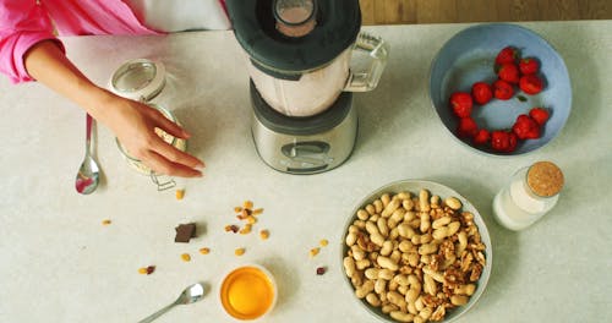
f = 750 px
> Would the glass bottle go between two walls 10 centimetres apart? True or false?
true
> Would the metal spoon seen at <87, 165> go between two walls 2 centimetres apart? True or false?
false
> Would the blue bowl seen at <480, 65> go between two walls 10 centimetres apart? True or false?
false
